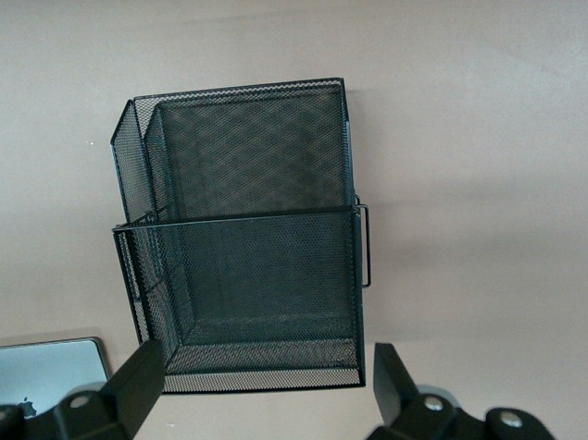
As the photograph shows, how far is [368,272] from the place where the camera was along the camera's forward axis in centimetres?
50.5

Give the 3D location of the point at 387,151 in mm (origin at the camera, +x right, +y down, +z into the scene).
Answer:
(125, -92, 479)

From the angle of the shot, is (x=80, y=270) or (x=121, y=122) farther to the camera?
(x=80, y=270)

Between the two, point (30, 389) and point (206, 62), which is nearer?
point (206, 62)

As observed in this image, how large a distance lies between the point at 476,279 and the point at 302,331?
26.3cm

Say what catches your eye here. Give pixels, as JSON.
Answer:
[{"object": "mesh basket", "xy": [247, 238]}]

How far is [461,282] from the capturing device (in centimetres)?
51.6

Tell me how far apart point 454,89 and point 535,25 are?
0.117m

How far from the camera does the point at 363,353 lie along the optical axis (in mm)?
405

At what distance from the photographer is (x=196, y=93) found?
17.82 inches

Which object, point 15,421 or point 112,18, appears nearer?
point 15,421

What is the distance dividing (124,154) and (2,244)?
320 millimetres

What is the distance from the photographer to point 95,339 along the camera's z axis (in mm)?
566

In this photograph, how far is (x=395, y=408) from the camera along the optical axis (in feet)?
0.384

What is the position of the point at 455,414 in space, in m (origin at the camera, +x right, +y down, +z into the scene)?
(0.046, 0.056, 0.101)

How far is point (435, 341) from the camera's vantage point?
54.0 centimetres

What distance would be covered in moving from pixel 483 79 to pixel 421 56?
0.277 ft

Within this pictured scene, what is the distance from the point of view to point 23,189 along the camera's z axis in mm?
517
